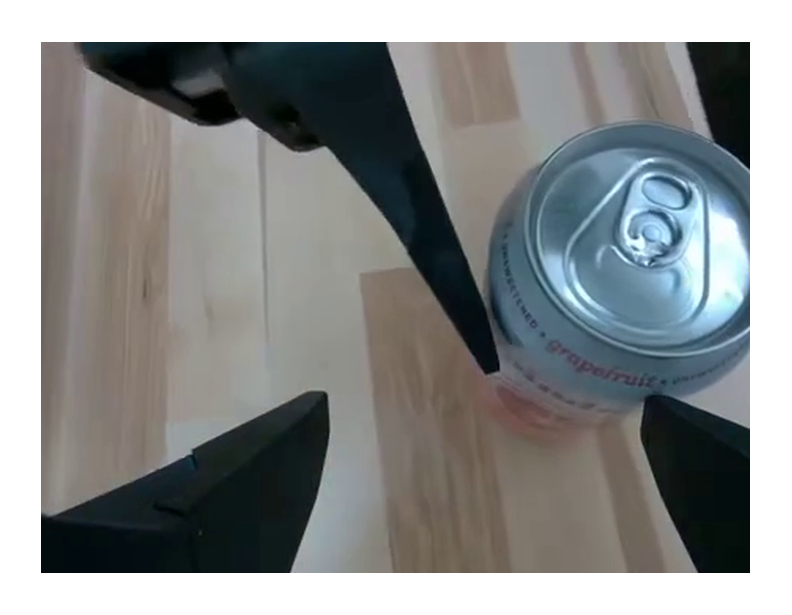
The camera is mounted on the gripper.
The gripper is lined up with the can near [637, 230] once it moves 3.1cm to the right and 3.9cm up.
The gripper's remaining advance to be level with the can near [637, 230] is 1.1cm.
